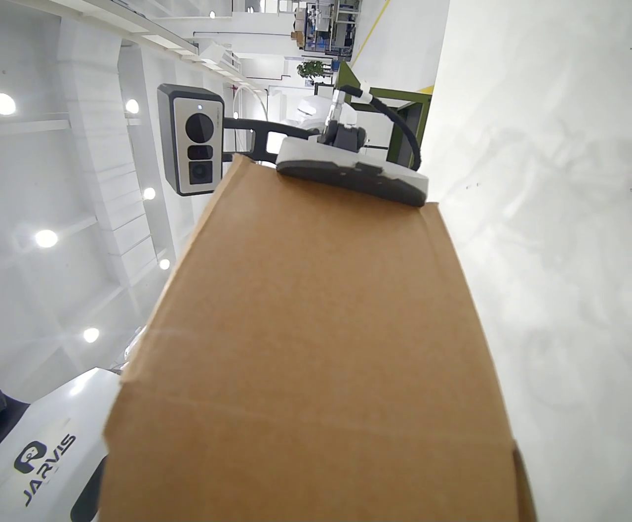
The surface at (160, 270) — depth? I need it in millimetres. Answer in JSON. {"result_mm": 4439}
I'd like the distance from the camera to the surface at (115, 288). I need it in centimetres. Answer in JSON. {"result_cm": 374.4}
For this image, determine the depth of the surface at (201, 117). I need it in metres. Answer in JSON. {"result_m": 0.145}
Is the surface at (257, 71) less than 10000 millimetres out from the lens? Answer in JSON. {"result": true}
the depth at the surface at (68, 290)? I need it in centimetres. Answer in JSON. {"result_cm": 310.0}
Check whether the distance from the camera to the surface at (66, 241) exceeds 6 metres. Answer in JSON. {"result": false}
